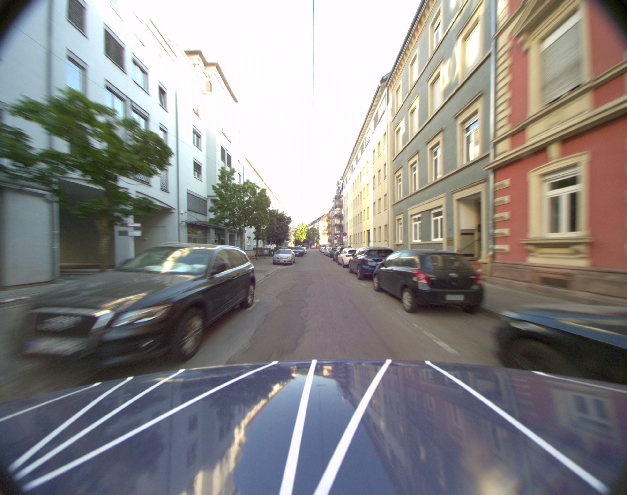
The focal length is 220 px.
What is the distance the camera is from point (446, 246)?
1083 centimetres

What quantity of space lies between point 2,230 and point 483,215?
16.7 metres

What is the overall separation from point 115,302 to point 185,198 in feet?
57.8

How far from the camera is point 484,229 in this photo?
8.36 metres

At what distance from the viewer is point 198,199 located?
1985cm

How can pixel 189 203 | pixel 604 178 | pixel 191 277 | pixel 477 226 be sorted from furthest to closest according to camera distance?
pixel 189 203 > pixel 477 226 > pixel 604 178 > pixel 191 277

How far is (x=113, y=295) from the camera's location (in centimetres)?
293

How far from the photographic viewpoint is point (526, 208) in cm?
657

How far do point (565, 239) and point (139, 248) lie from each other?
22460mm

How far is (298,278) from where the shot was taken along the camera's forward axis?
460 inches

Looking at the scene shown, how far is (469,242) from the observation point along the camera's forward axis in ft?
32.8

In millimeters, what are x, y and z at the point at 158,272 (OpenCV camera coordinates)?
(-3231, 469, 4552)

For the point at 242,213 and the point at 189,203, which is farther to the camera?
the point at 189,203

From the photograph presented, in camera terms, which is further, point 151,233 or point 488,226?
point 151,233

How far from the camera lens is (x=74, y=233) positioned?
16.5 metres

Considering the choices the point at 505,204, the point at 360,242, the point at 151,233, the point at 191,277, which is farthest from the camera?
the point at 360,242

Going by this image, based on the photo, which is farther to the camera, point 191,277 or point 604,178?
point 604,178

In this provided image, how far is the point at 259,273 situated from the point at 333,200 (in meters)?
42.1

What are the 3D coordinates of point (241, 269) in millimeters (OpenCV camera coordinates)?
(-1855, 504, 5604)

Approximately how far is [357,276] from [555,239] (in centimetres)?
672

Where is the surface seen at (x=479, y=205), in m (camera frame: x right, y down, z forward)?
(7.34, -1.97, 9.81)

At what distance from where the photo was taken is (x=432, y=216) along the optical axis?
1244 centimetres

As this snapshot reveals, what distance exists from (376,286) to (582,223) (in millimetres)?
5129
